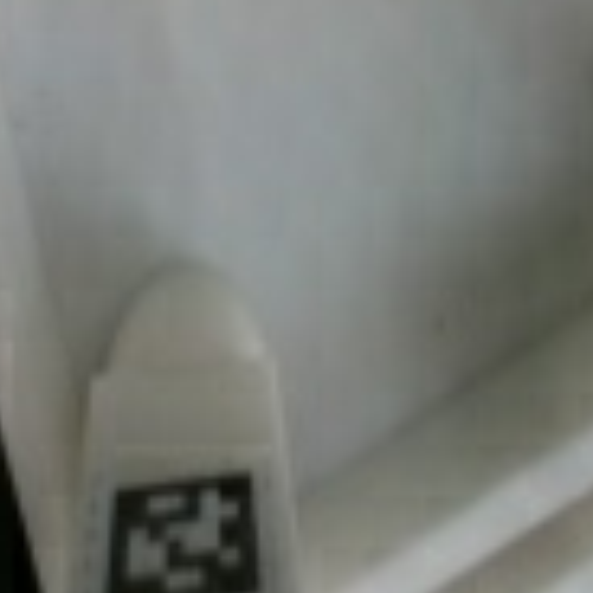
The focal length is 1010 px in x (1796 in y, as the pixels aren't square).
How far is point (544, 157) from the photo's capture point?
201mm

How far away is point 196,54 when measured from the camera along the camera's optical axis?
0.621 feet

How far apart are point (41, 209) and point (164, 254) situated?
0.023 metres

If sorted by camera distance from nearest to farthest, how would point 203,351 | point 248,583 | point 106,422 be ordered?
point 248,583, point 106,422, point 203,351

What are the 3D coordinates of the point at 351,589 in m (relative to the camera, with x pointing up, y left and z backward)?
(-0.030, -0.010, -0.188)

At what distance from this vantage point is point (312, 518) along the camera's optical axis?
0.668 ft

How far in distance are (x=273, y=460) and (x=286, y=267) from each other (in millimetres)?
46

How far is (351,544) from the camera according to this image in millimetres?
195

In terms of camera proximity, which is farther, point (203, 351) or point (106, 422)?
point (203, 351)

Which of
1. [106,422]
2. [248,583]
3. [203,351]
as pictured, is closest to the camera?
[248,583]

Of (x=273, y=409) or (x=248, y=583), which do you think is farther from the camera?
(x=273, y=409)

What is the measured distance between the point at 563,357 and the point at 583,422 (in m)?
0.018

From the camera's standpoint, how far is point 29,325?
0.181 metres

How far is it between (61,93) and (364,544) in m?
0.074

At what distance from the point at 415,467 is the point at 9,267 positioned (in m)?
0.080

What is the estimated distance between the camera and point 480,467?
19.5cm

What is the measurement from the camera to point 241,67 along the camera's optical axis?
0.191 metres

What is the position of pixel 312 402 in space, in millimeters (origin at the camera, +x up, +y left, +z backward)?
(-12, -3, -206)

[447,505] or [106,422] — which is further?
[447,505]

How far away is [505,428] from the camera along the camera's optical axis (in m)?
0.201

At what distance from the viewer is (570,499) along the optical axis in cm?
18.8

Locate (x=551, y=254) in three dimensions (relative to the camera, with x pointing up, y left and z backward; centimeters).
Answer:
(0.5, -5.2, -20.5)

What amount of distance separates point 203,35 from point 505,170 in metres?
0.062
